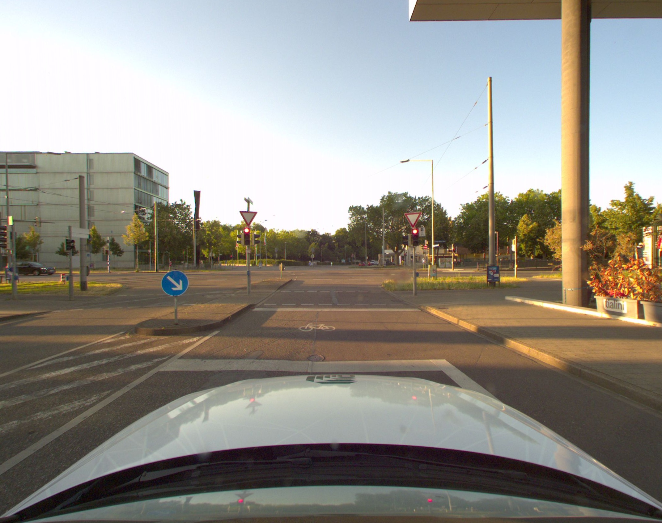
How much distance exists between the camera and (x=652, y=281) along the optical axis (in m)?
6.54

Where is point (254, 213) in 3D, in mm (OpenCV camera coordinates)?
(-3675, -2226, 14189)

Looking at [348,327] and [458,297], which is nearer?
[348,327]

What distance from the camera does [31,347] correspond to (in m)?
5.77

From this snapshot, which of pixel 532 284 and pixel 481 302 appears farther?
pixel 532 284

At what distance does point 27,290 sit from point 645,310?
27.1 metres

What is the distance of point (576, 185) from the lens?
30.6 feet

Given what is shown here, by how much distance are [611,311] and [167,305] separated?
1368 cm

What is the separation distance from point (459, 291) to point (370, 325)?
9.84 m

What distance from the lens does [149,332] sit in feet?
21.5

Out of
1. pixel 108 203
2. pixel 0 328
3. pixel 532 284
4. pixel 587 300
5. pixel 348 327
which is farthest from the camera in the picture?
pixel 108 203

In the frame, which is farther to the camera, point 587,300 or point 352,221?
point 352,221

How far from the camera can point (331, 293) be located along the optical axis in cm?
1505

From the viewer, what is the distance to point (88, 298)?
14595mm

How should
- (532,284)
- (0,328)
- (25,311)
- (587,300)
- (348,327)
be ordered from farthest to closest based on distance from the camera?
1. (532,284)
2. (25,311)
3. (587,300)
4. (0,328)
5. (348,327)

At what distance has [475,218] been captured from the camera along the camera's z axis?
61507mm

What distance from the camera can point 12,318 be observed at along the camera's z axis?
31.2 feet

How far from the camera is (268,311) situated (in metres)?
9.60

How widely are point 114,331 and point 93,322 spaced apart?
2.14 metres

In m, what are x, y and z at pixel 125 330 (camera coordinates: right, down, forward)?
(-4.90, 1.63, 7.08)

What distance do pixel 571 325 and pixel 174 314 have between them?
9.73 meters

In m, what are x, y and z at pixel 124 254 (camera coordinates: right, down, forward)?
(-47.43, -1.65, 68.04)

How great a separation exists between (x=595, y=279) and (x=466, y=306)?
3234 mm
